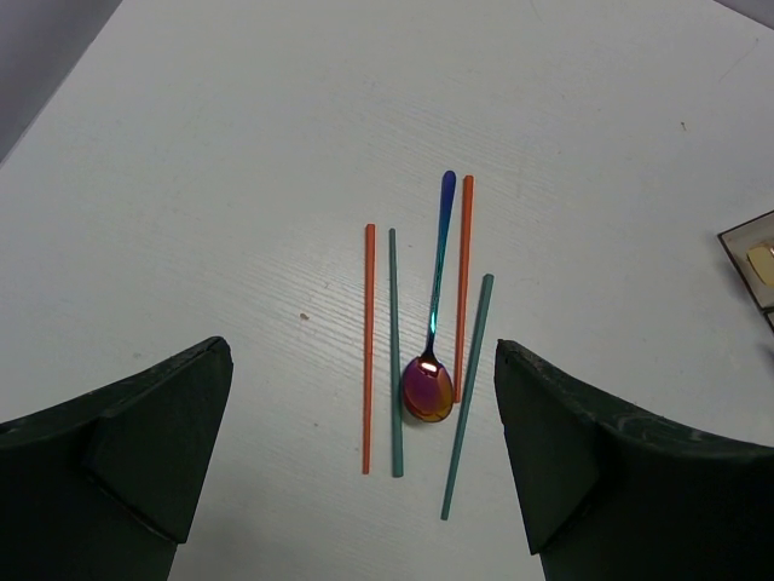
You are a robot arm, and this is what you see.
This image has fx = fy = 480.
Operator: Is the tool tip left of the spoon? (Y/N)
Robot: Y.
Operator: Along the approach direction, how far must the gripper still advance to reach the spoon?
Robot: 0.078 m.
